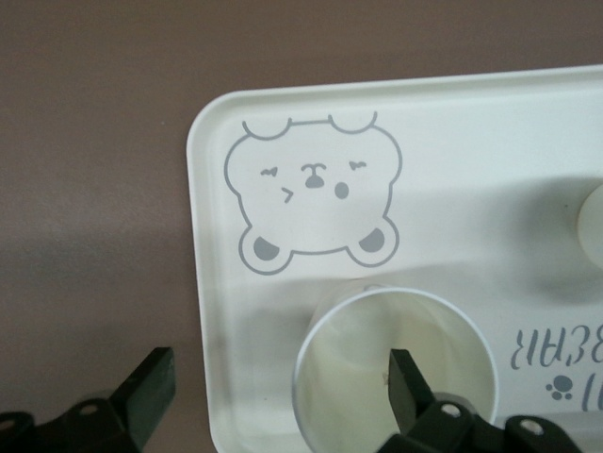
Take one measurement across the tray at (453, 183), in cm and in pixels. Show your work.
Actual size ~ 22.7 cm
Edge pixels: (197, 277), (581, 249)
Size in pixels = sqrt((581 - 197)**2 + (277 - 249)**2) = 385 px
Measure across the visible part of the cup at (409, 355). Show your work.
Actual size ~ 8.8 cm
Edge pixels: (293, 384), (483, 337)
Size in pixels = sqrt((483 - 293)**2 + (384 - 337)**2) = 196 px
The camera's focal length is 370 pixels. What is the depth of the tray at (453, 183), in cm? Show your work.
Depth = focal length * actual size / size in pixels = 370 * 22.7 / 385 = 21.8 cm
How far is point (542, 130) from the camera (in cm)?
21.3
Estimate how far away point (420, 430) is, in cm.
9.4
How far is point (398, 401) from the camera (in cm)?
13.5
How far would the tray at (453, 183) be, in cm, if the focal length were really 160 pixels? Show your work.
Depth = focal length * actual size / size in pixels = 160 * 22.7 / 385 = 9.4 cm
